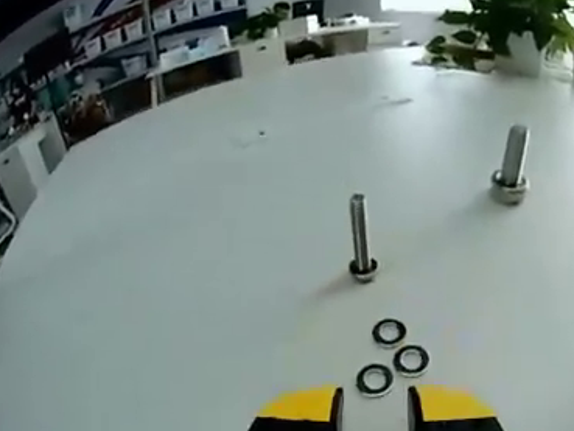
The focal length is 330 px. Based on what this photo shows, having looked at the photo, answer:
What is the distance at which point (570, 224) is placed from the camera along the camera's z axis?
194 mm

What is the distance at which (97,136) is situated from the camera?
82.3 cm

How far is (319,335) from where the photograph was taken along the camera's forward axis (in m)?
0.18

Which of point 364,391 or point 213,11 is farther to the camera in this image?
point 213,11

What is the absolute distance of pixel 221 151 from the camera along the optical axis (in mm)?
442

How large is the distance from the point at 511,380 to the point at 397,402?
61mm

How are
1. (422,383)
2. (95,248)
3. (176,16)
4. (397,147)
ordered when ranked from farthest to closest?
(176,16) > (397,147) > (95,248) > (422,383)

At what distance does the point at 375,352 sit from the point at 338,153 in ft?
0.83

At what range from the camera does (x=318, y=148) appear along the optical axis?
386mm

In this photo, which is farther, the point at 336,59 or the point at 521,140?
the point at 336,59

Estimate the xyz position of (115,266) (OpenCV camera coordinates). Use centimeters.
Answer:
(-16.5, 4.3, 27.7)

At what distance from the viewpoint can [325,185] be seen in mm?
309

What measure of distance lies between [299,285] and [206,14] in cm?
525.9

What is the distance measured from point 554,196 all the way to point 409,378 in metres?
0.23

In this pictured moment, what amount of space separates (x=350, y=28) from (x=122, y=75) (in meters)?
3.41

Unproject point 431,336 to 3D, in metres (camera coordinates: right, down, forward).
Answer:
(0.076, 0.066, 0.156)

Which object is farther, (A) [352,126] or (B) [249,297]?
(A) [352,126]

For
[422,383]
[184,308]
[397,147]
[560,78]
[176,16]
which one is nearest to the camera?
[422,383]

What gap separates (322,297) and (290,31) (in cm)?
352.2

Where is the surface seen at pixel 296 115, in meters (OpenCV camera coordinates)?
(0.010, -0.158, 0.507)

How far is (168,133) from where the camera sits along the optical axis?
600 mm

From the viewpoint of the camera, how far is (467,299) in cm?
16.9

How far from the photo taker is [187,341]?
19.2cm
